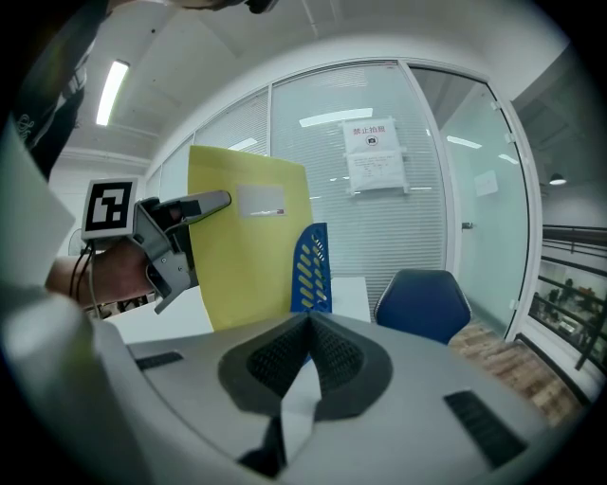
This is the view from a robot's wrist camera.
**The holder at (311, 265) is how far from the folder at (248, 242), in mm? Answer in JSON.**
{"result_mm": 137}

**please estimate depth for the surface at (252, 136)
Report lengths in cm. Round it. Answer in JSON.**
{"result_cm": 97}

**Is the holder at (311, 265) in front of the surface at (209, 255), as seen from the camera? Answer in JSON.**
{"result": false}

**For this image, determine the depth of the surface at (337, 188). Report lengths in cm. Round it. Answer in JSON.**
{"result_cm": 82}

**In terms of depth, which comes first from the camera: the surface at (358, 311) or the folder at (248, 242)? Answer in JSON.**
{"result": "folder at (248, 242)"}

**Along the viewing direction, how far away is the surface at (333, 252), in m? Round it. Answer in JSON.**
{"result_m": 0.87}

